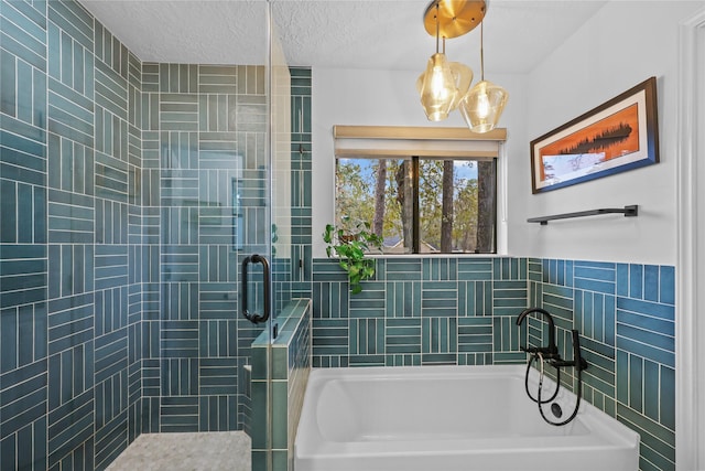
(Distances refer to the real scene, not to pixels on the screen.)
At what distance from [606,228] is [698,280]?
446 mm

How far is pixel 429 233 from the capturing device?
234 cm

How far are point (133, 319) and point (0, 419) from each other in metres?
0.36

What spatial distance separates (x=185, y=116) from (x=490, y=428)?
2.37 meters

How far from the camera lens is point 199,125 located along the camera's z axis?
115 cm

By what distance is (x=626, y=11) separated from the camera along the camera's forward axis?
59.1 inches

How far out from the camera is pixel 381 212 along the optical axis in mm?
2318

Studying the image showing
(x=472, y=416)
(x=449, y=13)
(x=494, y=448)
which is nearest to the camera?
(x=494, y=448)

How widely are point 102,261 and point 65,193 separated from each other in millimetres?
217

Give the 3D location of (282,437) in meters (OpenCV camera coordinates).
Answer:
(-0.27, 0.77, 1.27)

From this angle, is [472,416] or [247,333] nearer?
[247,333]

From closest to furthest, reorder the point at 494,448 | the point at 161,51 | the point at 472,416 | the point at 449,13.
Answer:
the point at 161,51, the point at 494,448, the point at 449,13, the point at 472,416

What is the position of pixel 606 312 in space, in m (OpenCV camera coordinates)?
(1.20, 0.37, 1.58)

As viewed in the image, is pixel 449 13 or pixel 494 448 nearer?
pixel 494 448

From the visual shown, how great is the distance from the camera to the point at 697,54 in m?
1.21

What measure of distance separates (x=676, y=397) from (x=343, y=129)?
6.70 ft

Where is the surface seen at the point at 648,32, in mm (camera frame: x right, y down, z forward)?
(1227, -841, 1389)

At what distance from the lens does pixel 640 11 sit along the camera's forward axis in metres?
1.43

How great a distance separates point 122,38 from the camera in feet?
3.43

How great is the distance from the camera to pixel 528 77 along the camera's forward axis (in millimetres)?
2287

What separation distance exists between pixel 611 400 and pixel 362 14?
7.23 feet

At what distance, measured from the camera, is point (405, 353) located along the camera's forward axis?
221 centimetres

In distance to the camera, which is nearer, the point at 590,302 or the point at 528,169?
the point at 590,302
